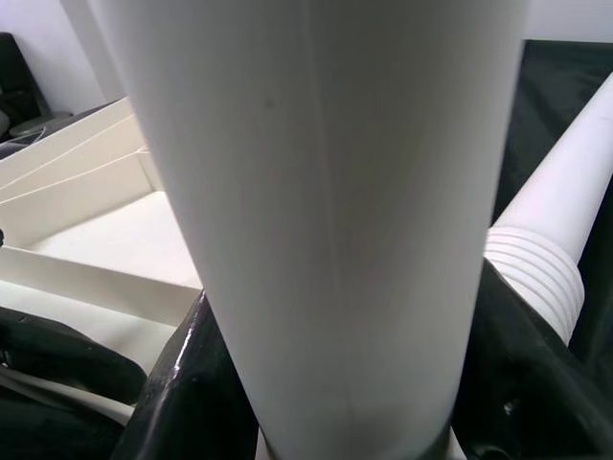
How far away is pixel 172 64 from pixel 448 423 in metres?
0.067

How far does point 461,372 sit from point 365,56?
0.049 m

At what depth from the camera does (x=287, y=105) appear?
0.149 feet

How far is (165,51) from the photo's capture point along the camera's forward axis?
0.146 feet

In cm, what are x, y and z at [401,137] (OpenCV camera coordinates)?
(1.1, -1.1, 4.7)

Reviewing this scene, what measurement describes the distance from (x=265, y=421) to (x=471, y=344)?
35 mm

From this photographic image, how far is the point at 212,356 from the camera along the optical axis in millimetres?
60

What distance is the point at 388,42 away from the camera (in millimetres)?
41

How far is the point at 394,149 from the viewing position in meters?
0.047

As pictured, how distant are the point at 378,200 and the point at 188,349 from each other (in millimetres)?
38

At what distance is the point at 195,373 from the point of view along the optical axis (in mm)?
58

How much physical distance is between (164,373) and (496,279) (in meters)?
0.060

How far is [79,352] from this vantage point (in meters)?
0.140

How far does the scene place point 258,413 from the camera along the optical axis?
0.206ft

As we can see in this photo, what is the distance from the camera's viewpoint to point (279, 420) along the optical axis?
0.200 feet

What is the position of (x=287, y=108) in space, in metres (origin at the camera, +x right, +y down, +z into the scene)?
(-0.002, -0.014, 0.045)

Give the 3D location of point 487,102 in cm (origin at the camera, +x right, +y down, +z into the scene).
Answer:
(2.2, -1.5, 4.7)
